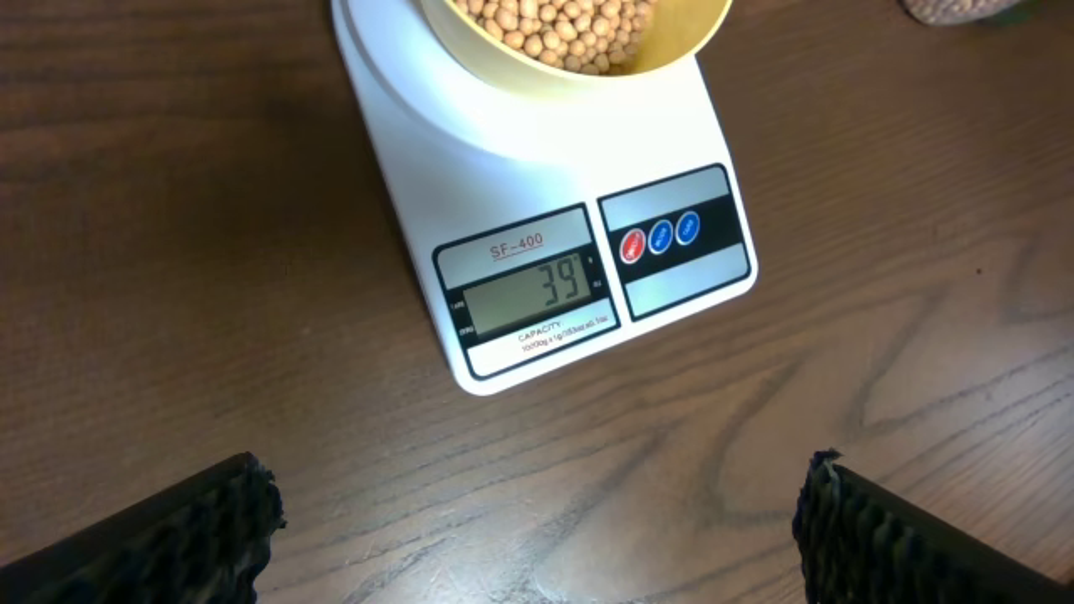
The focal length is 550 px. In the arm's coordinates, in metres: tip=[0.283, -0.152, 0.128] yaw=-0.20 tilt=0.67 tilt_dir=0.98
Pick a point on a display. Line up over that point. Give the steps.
Display: at (536, 289)
Going straight down, the gripper lands at: (441, 430)
Gap right in the image ≈ 0.033 m
Gap up in the image ≈ 0.058 m
Image right, in the arm's axes = (cos(yaw), sin(yaw)) = (cos(-0.20), sin(-0.20)) = (0.980, -0.199)
Image up, in the arm's axes = (-sin(yaw), cos(yaw)) = (0.199, 0.980)
Move = gap right · image right + gap up · image up = 0.033 · (0.980, -0.199) + 0.058 · (0.199, 0.980) = (0.044, 0.050) m
New position = tip + move = (0.283, -0.152) + (0.044, 0.050) = (0.327, -0.102) m
Distance to move = √(0.044² + 0.050²) = 0.067 m
Lined up before the move (within 0.02 m)? 0.067 ≥ 0.02, so no
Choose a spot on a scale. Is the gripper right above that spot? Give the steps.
Scale: at (537, 168)
Going straight down, the gripper lands at: (441, 430)
Gap right in the image ≈ 0.031 m
Gap up in the image ≈ 0.106 m
Image right, in the arm's axes = (cos(yaw), sin(yaw)) = (cos(-0.20), sin(-0.20)) = (0.980, -0.199)
Image up, in the arm's axes = (-sin(yaw), cos(yaw)) = (0.199, 0.980)
Move = gap right · image right + gap up · image up = 0.031 · (0.980, -0.199) + 0.106 · (0.199, 0.980) = (0.051, 0.098) m
New position = tip + move = (0.283, -0.152) + (0.051, 0.098) = (0.334, -0.054) m
Distance to move = √(0.051² + 0.098²) = 0.110 m
Lined up (within 0.02 m)? 0.110 ≥ 0.02, so no
